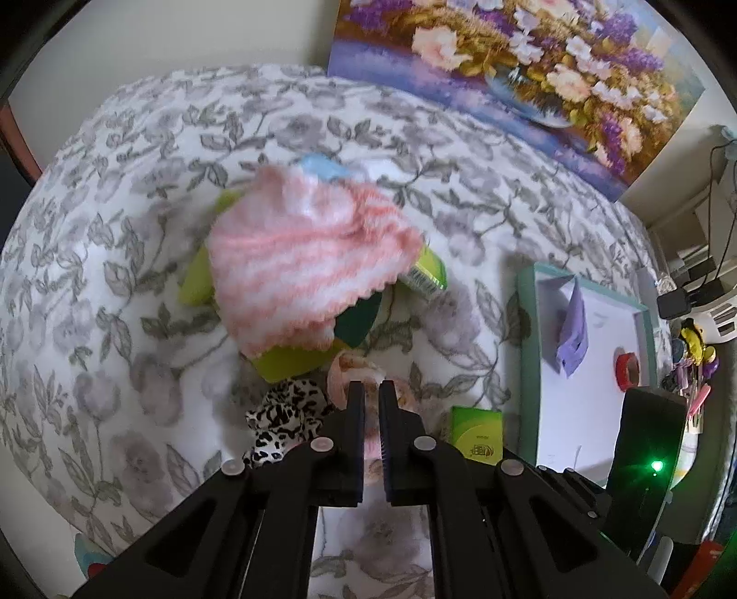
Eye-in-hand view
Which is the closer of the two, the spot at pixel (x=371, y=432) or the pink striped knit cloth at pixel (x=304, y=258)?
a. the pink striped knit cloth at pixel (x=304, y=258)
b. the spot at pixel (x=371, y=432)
b
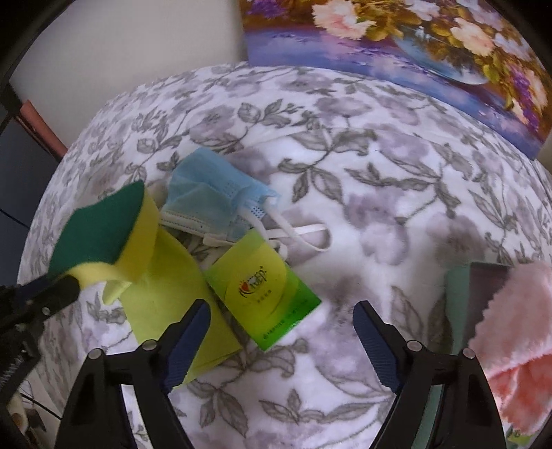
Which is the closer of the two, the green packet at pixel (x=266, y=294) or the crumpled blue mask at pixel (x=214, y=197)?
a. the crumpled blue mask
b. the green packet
b
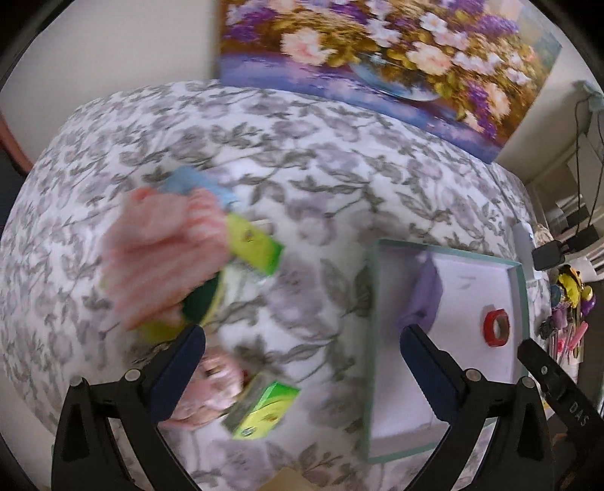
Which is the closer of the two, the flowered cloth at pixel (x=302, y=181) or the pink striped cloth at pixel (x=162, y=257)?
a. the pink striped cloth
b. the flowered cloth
a
